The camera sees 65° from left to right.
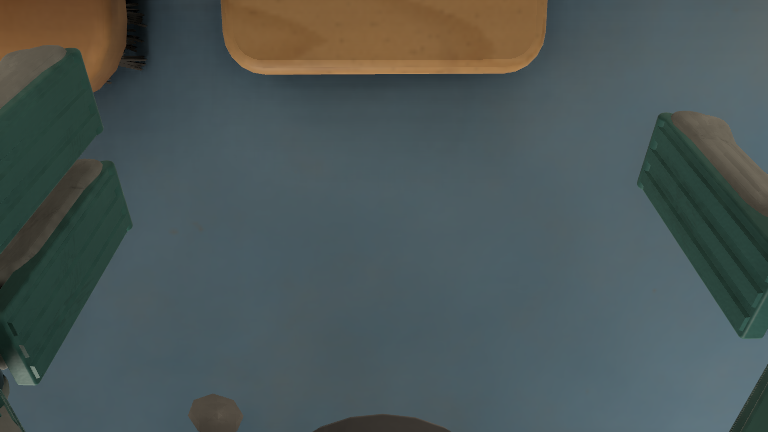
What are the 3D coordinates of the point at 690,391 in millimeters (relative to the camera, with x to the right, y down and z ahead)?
(122, 70, 239)

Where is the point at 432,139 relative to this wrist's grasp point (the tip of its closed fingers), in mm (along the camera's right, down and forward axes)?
(18, -13, 83)

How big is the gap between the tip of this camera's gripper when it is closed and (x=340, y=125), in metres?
0.08

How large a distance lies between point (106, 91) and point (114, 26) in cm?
4.4

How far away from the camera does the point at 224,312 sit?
229 millimetres

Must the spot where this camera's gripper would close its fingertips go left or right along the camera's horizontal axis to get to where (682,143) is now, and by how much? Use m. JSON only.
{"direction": "right", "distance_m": 0.060}

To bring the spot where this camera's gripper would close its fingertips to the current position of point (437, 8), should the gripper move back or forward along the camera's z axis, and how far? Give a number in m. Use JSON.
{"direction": "forward", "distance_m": 0.040}

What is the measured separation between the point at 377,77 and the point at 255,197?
0.06 metres

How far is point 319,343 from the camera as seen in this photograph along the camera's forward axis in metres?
0.23

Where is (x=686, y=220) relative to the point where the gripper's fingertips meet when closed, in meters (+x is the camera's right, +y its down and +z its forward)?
(0.060, 0.016, -0.015)

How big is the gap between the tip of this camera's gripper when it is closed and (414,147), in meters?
0.09

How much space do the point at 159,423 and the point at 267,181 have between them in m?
0.11

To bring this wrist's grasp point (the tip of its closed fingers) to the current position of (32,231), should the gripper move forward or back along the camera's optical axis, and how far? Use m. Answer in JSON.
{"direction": "back", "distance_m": 0.019}

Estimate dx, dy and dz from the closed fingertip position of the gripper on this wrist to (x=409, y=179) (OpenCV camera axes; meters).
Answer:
(0.010, 0.001, 0.086)

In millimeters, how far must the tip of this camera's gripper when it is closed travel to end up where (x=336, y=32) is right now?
58

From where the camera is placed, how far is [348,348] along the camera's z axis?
0.765 ft

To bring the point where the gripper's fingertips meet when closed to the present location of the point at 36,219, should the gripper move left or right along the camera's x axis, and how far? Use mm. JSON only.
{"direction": "left", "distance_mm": 66}

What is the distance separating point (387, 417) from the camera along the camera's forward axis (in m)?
0.03

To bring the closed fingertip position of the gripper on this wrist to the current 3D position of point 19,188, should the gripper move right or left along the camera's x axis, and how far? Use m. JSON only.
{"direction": "left", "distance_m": 0.060}

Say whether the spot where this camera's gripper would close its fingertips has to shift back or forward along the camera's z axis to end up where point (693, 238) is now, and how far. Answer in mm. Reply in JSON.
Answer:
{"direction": "back", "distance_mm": 18}
